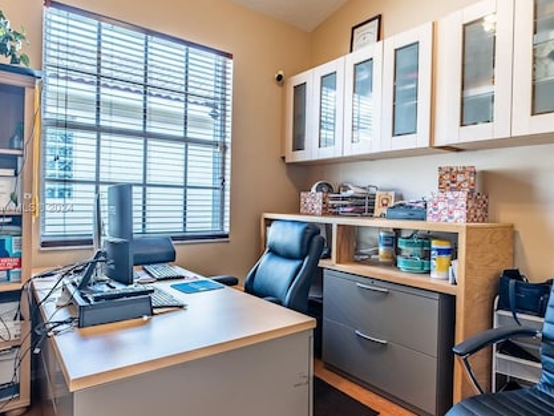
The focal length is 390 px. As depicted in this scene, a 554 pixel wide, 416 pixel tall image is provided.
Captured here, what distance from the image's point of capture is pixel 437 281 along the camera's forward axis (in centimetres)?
205

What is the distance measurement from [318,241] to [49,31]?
2130 millimetres

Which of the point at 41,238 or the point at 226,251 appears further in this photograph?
the point at 226,251

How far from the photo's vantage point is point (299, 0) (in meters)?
3.24

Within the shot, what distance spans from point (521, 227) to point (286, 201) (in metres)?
2.06

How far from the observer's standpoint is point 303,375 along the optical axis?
1.40m

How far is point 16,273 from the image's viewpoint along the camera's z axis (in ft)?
7.41

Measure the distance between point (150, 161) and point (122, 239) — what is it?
4.97ft

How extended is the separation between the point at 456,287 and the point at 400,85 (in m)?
1.36

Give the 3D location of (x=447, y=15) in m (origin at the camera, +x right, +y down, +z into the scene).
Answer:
(1.10, -1.25, 2.37)

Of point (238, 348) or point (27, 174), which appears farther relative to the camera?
point (27, 174)

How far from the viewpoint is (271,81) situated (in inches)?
138

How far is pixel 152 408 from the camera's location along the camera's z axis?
3.74 ft

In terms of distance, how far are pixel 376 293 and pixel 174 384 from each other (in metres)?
1.46

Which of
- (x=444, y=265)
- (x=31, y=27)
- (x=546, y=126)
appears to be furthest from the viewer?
(x=31, y=27)

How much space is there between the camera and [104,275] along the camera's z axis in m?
1.95

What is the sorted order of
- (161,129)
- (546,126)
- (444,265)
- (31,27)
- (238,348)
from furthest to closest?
(161,129)
(31,27)
(444,265)
(546,126)
(238,348)

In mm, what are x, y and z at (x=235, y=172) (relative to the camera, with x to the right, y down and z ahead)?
(-327, -304, 3339)

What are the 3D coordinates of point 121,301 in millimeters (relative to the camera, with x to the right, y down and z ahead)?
(-543, 333, 1466)

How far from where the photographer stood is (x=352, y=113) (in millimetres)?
2839

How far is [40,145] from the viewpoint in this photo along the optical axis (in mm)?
2611

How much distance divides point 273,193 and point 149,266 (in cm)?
132

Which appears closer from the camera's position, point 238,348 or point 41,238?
point 238,348
